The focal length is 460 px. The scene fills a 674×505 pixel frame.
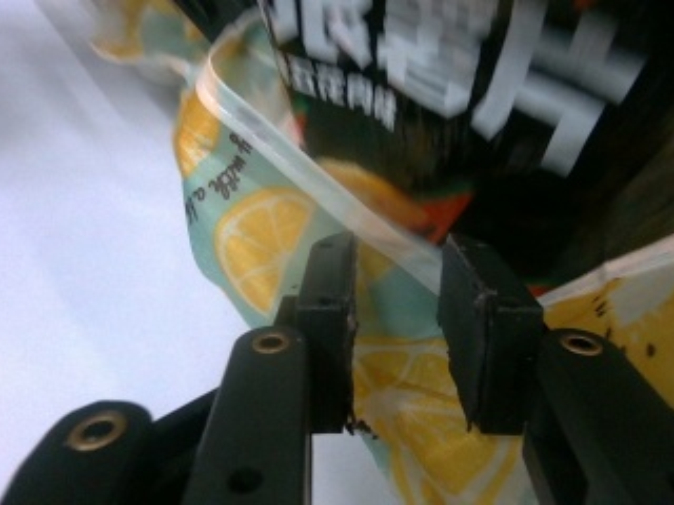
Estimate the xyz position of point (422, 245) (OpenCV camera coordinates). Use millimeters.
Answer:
(20, -2, 107)

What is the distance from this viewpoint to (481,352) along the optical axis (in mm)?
74

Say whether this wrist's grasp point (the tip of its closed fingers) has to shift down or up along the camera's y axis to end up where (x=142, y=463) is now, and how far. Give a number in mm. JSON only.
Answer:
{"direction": "down", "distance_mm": 20}

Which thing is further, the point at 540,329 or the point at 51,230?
the point at 51,230

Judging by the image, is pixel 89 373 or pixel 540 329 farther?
pixel 89 373

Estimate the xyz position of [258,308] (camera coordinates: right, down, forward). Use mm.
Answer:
(-21, 15, 126)

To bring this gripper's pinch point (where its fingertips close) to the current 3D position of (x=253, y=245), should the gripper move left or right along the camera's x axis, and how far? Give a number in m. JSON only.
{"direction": "left", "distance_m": 0.035}

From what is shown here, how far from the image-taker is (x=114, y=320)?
0.176m

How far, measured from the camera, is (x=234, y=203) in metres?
0.125

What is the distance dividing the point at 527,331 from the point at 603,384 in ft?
0.047

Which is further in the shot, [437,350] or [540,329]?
[437,350]

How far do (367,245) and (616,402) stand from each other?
2.62 inches

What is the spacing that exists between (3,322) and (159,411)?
2.84 inches

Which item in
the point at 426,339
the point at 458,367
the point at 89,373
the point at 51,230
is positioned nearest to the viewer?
the point at 458,367

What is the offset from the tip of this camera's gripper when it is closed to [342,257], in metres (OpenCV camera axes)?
(-0.012, -0.005, -0.021)

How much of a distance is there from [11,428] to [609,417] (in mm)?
180

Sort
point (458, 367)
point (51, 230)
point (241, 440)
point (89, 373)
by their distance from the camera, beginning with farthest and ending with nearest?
point (51, 230)
point (89, 373)
point (458, 367)
point (241, 440)

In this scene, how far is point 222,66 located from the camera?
11.7cm

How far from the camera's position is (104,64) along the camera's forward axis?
0.815ft

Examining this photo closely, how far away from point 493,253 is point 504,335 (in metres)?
0.020

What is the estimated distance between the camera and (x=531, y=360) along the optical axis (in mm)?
73

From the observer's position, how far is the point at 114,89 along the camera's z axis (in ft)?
0.782

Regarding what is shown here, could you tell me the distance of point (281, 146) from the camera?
11.3 centimetres

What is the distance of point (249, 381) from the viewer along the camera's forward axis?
6.3cm

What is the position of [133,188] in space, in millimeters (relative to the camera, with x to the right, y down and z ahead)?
(-90, -29, 206)

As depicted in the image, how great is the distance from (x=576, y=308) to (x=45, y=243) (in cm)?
19.8

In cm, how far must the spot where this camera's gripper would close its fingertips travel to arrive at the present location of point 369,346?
1.7
